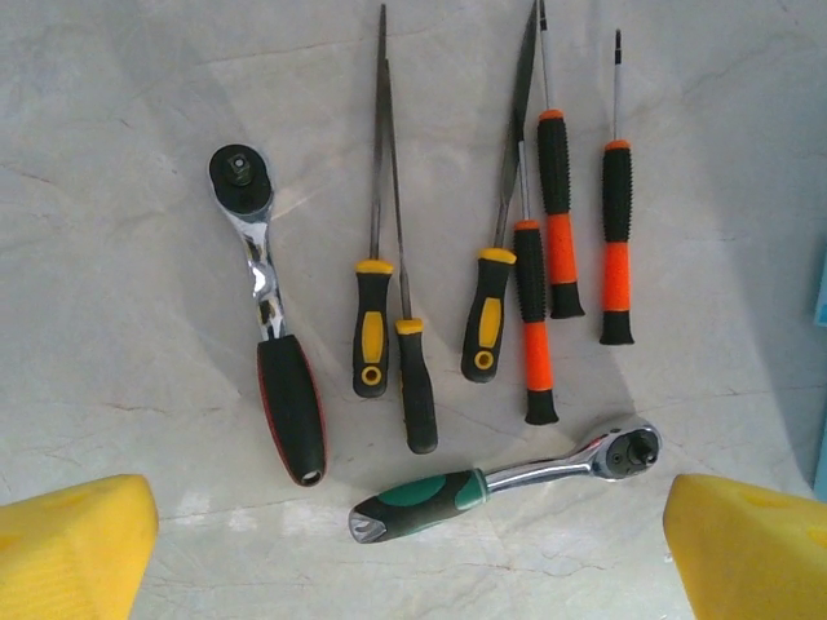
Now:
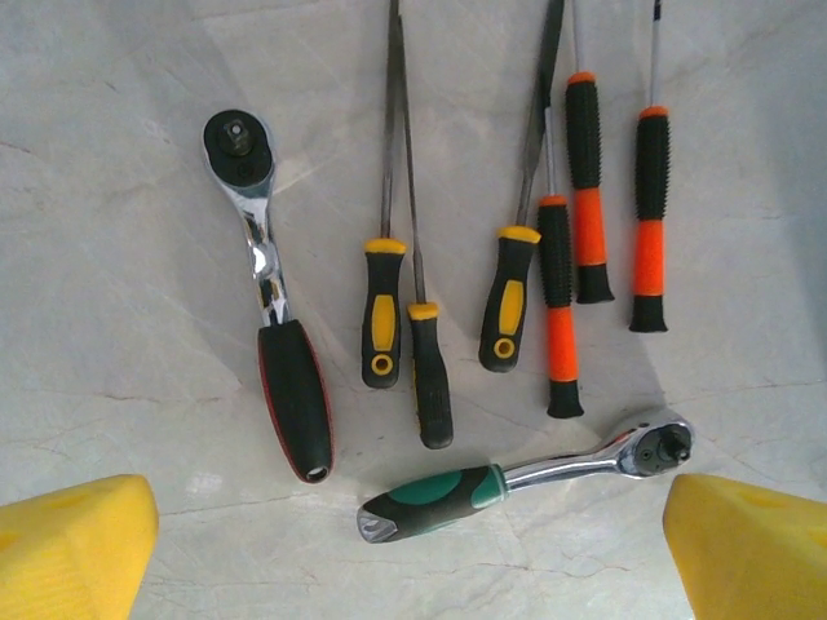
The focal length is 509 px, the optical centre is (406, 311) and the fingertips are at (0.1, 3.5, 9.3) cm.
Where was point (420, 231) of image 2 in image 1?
[406, 253]
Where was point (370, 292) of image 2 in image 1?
[360, 309]
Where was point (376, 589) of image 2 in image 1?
[367, 589]
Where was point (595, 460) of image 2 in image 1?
[570, 464]
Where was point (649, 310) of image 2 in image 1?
[617, 324]
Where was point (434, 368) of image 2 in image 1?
[420, 379]
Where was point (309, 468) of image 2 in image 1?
[304, 472]
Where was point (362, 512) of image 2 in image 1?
[353, 513]
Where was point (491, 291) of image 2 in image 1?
[472, 307]
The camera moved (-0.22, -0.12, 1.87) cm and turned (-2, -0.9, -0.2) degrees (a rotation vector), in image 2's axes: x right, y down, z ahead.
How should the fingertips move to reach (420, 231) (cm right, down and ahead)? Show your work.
In image 1: (406, 253)
Lens distortion: small
With the camera's turn undone = (406, 253) rotated by (2, 0.9, 0.2) degrees = (414, 235)
Shift in x = 414 - 420 = -6 px, too small to triangulate
Depth by eye ≈ 21.4 cm
Right of the camera = (x - centre x) * depth / focal length = (420 - 406) * 21.4 / 509 = 0.6 cm
Down from the camera = (y - centre y) * depth / focal length = (231 - 311) * 21.4 / 509 = -3.4 cm
From the fingertips = (right, down, depth) - fingertips = (0.6, -3.4, 21.4) - (0.1, 3.5, 9.3) = (0.5, -6.9, 12.1) cm
Between the fingers? no
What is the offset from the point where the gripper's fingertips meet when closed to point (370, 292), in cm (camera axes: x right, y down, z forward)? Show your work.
In image 1: (360, 309)
Lens distortion: small
With the camera's turn undone = (360, 309) rotated by (2, 0.9, 0.2) degrees = (368, 291)
Shift in x = 368 - 370 = -2 px, too small to triangulate
Depth by eye ≈ 20.6 cm
Right of the camera = (x - centre x) * depth / focal length = (370 - 406) * 20.6 / 509 = -1.5 cm
Down from the camera = (y - centre y) * depth / focal length = (292 - 311) * 20.6 / 509 = -0.8 cm
From the fingertips = (right, down, depth) - fingertips = (-1.5, -0.8, 20.6) - (0.1, 3.5, 9.3) = (-1.6, -4.3, 11.3) cm
Between the fingers? no
